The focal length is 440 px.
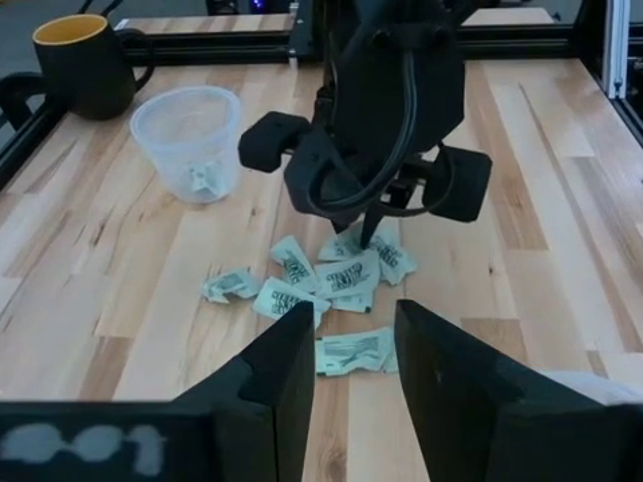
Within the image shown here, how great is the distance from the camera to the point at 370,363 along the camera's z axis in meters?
0.325

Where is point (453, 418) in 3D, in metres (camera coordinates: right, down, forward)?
(0.022, 0.030, 0.072)

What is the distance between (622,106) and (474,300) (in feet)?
1.268

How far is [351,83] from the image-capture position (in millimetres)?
200

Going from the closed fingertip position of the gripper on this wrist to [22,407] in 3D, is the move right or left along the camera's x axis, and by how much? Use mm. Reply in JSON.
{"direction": "left", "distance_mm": 34}

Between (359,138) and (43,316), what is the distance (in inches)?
12.60

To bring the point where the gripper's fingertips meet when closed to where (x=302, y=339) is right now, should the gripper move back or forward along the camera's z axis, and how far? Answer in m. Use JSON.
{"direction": "back", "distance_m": 0.028}

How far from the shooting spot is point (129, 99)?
0.579 m

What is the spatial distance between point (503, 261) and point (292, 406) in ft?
1.180

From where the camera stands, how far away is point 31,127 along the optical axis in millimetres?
549

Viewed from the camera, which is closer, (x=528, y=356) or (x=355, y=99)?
(x=355, y=99)

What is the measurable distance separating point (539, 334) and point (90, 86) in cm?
55.9

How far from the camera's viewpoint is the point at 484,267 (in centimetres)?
38.4

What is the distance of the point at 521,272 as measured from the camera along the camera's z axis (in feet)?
1.243

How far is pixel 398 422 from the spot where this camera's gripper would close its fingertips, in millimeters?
219

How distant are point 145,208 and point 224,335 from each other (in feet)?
0.613

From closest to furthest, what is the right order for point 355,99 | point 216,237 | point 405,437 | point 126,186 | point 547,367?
1. point 355,99
2. point 405,437
3. point 547,367
4. point 216,237
5. point 126,186

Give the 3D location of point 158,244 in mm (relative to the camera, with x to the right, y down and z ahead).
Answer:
(-158, 3, 420)

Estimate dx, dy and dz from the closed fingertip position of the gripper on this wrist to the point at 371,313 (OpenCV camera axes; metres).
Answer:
(0.032, 0.040, 0.247)

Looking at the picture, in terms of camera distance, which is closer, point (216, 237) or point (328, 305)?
point (328, 305)

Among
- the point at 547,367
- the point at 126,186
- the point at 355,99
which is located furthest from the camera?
the point at 126,186

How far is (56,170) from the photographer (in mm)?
506

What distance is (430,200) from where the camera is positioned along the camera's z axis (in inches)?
11.67

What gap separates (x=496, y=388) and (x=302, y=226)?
36.9 cm

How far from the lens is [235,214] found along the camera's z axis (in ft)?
1.453

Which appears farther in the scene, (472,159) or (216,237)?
(216,237)

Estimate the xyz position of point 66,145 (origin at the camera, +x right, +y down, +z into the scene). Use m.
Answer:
(-0.320, -0.120, 0.540)
